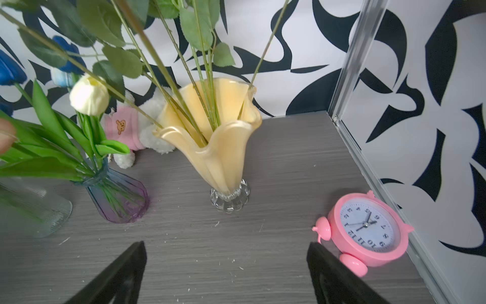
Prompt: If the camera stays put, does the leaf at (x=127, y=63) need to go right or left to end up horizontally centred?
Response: right

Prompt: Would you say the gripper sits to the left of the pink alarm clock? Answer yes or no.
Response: yes

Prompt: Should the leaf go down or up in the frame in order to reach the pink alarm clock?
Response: down

